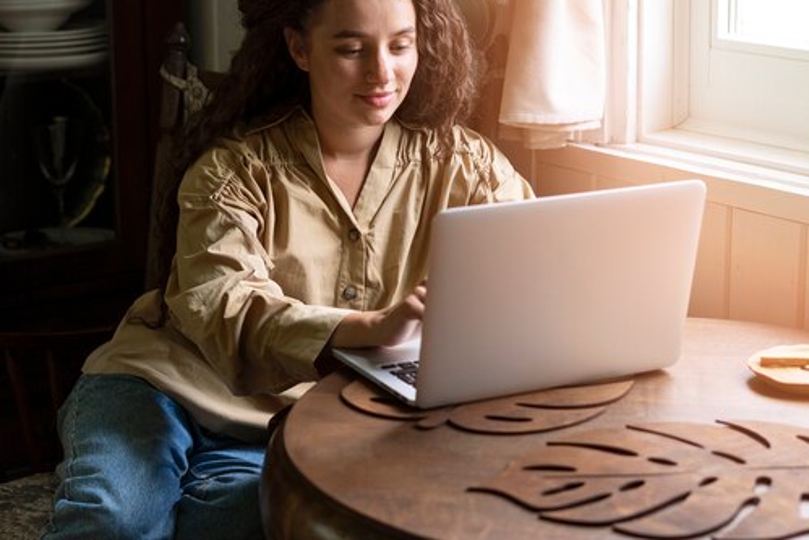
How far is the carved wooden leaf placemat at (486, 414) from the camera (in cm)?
166.8
